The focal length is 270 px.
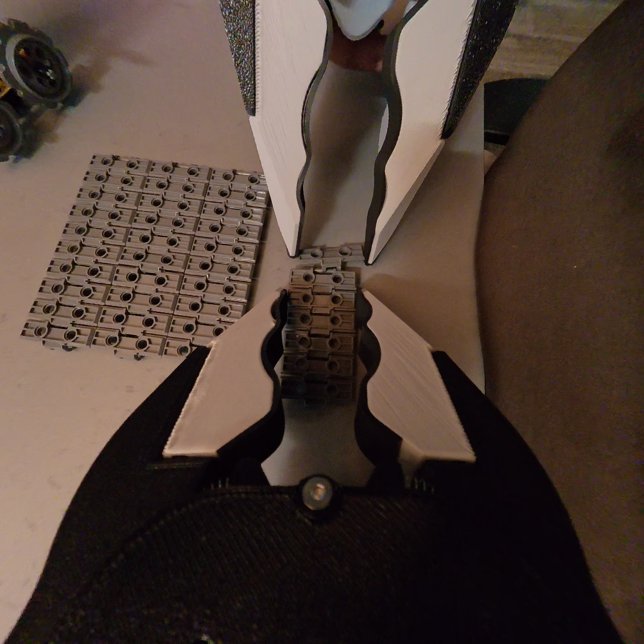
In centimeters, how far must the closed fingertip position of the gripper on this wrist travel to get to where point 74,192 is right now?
17.3

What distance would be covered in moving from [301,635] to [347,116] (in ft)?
0.79

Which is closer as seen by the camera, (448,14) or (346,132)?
(448,14)

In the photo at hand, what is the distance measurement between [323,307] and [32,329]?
0.15m

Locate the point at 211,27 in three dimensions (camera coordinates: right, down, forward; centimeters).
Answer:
(-8.5, -22.6, 20.7)

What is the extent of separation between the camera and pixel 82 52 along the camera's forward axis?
0.656ft

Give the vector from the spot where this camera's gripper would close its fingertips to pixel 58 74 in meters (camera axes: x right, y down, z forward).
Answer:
(-0.171, -0.146, 0.022)

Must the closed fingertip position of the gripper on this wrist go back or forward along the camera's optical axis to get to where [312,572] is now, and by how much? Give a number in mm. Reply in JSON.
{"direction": "back", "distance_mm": 110}

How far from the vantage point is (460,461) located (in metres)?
0.06

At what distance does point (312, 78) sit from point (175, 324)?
5.00 inches

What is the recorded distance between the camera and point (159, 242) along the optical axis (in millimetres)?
157

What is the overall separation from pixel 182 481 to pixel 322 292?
4.36 inches

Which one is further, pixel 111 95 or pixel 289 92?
pixel 111 95

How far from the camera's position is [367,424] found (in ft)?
0.23

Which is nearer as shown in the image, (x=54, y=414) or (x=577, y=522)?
(x=577, y=522)

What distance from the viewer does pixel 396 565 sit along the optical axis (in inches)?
1.70

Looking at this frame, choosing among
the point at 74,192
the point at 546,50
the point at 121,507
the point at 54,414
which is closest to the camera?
the point at 121,507

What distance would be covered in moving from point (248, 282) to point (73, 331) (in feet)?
0.32

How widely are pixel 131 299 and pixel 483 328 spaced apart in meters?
0.20

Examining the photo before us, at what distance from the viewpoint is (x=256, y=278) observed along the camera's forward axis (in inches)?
6.29

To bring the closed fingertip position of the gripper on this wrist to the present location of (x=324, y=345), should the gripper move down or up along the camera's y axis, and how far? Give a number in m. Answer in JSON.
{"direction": "down", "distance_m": 0.027}

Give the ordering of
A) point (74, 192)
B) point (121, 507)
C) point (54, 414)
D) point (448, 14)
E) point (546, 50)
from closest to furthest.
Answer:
point (121, 507) < point (448, 14) < point (54, 414) < point (74, 192) < point (546, 50)

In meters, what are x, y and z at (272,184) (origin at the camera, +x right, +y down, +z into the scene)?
(-0.023, -0.064, 0.125)

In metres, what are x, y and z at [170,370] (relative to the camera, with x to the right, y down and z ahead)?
(-0.082, 0.026, 0.146)

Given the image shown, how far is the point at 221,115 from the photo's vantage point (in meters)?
0.19

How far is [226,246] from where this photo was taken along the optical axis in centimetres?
15.7

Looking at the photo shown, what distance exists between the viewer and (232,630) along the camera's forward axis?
1.47 inches
